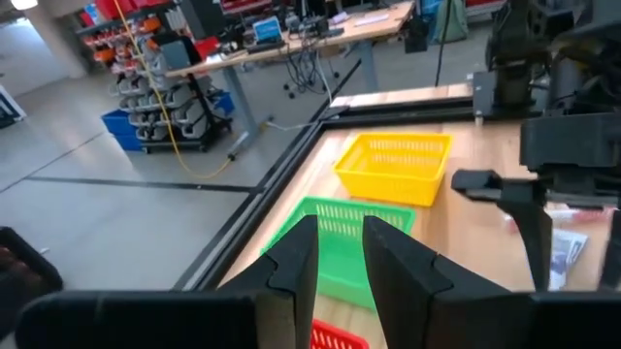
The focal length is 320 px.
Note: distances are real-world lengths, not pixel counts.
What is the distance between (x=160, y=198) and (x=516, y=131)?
2.555m

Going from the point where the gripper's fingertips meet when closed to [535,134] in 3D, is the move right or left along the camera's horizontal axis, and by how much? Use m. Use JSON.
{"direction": "right", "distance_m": 0.136}

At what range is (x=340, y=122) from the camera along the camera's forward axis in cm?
69.0

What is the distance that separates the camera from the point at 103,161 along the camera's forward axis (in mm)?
3590

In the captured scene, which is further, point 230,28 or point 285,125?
point 285,125

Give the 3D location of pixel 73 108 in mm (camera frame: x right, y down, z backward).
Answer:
(-3943, -1139, -5110)

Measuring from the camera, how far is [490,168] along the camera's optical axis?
460mm

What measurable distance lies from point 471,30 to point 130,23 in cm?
367.6

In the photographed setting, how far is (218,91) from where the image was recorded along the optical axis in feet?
11.251

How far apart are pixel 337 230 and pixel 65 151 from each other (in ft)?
15.970

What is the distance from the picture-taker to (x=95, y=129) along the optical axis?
4.321 meters

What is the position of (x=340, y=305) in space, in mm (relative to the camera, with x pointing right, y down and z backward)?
(29, 140, -341)

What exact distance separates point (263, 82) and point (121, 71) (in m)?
1.958

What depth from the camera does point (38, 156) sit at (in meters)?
4.088

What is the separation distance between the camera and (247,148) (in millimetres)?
2863

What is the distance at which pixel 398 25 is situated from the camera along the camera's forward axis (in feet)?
5.799

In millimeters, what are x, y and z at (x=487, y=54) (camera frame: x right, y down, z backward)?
(289, -203, -515)

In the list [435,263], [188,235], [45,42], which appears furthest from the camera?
[45,42]

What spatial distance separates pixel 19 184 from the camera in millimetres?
3669

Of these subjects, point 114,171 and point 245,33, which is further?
point 114,171

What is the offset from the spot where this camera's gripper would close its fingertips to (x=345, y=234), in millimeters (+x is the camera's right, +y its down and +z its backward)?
(33, 56, -306)

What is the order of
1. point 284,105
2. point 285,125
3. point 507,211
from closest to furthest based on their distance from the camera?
point 507,211 < point 285,125 < point 284,105

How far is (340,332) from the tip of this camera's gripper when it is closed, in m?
0.185

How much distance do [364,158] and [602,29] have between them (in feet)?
1.185

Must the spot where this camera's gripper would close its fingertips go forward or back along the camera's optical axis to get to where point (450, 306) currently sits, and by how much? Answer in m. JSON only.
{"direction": "back", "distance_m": 0.059}

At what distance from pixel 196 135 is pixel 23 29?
4557 mm

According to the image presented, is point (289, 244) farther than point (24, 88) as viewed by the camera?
No
